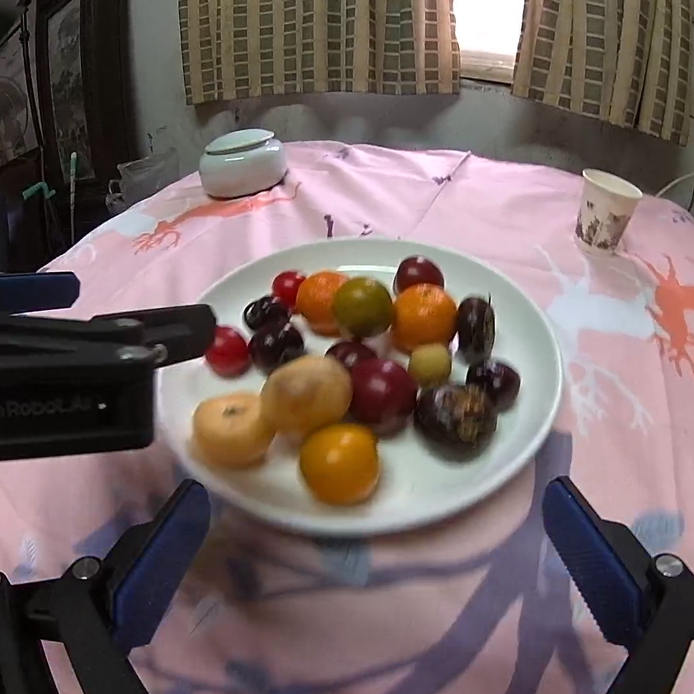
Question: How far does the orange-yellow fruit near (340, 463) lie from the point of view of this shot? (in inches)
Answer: roughly 6.9 inches

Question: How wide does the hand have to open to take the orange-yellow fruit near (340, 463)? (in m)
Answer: roughly 0.038 meters

